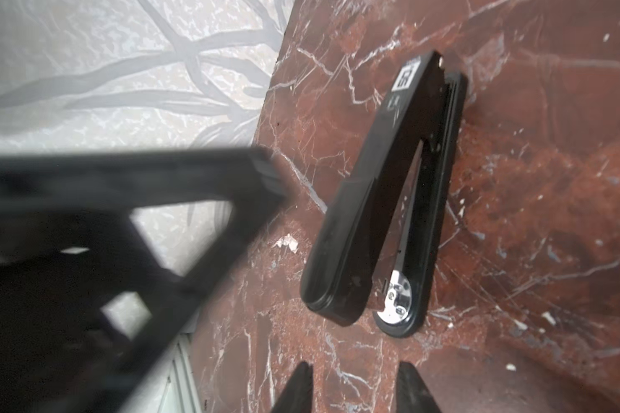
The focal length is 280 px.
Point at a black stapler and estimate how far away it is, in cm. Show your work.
Location: (418, 117)
Endpoints: (359, 317), (415, 57)
Span in pixels = √((415 - 359)² + (317 - 57)²) = 266 px
Real span ≈ 13.8 cm
Distance from the camera = focal length · real span / span in pixels = 280 · 13.8 / 266 = 14.5 cm
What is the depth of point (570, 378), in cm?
10.7
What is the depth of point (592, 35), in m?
0.129
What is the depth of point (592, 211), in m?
0.114
